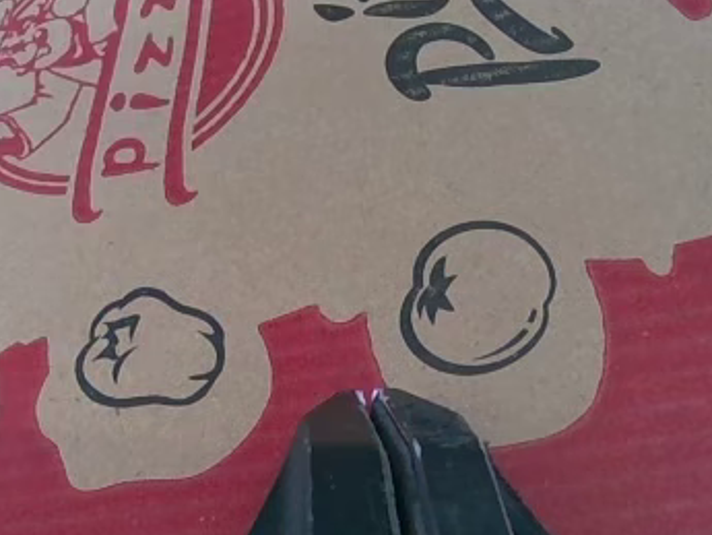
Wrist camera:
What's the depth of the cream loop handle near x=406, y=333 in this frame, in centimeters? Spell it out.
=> Not in view
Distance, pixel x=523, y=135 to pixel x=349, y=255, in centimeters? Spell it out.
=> Three centimetres
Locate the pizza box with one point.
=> x=463, y=91
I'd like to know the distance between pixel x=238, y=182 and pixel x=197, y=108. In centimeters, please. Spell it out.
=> Two centimetres
